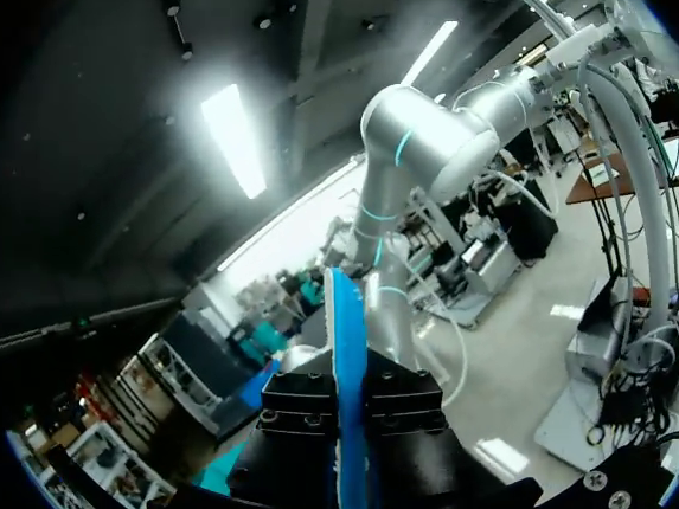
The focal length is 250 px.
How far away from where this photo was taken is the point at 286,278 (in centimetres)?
484.8

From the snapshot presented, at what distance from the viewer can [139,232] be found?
265.8 centimetres

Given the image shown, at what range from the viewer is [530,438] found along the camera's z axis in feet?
2.016

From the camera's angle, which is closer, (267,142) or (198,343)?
(198,343)

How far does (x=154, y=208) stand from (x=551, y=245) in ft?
14.452

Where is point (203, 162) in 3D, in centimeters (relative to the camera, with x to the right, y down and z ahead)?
(-171.7, -115.6, 266.3)

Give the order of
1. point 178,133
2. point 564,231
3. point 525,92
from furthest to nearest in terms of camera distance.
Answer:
point 178,133 → point 564,231 → point 525,92

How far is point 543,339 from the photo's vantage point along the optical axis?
3.384ft

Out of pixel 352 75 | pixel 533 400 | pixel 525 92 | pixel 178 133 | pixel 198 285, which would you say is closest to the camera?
pixel 525 92

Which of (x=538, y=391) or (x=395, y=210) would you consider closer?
(x=395, y=210)

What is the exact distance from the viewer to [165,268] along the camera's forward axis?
3.960m

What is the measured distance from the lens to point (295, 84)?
91.74 inches

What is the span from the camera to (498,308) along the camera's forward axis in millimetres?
1591

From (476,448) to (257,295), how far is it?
4658 mm

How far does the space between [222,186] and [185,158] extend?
42.30 inches

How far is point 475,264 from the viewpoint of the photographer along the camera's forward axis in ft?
5.618

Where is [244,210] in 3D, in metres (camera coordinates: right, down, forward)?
(-1.836, -0.863, 4.564)

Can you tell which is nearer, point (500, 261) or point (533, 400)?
point (533, 400)

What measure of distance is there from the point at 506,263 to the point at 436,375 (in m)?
1.054

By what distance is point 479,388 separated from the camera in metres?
1.130

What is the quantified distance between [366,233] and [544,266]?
5.928ft

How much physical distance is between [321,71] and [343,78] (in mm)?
631

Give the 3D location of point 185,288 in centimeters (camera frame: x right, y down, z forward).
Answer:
(-337.0, 70.8, 469.4)
